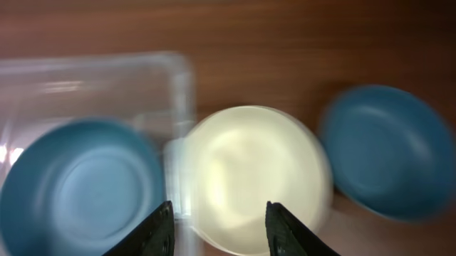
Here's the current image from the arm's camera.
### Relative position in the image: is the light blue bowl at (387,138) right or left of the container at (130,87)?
Right

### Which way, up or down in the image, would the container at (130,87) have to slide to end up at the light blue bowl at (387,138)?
Down

